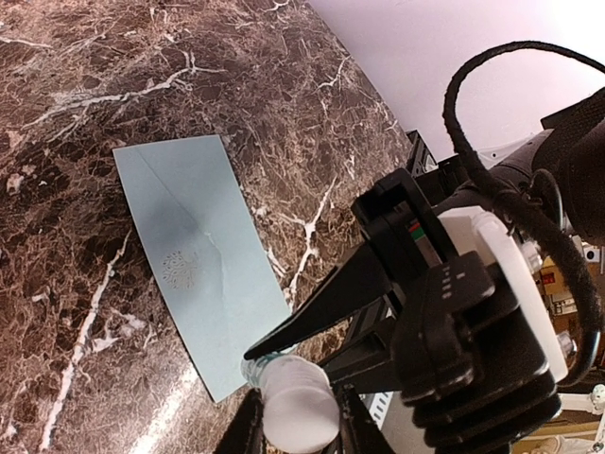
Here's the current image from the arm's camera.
(1) Teleop check — nudging the hand 3.2 inches forward, would it still be short of the flat-lying teal envelope near <219, 288>? (yes/no)
Solution: yes
(2) Is the gripper more to the left than the flat-lying teal envelope near <219, 288> is? (yes/no)
Solution: no
